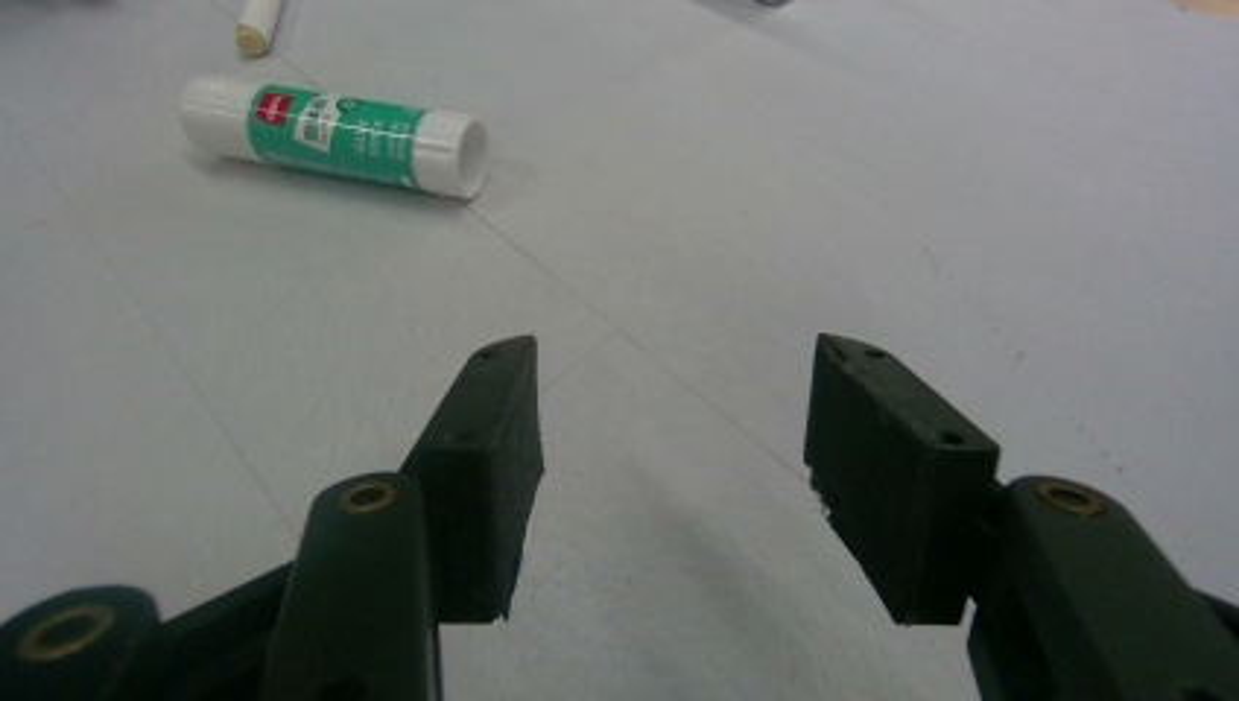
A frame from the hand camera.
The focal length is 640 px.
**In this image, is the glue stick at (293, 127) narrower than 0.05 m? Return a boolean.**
True

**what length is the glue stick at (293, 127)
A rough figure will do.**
My estimate is 0.10 m.

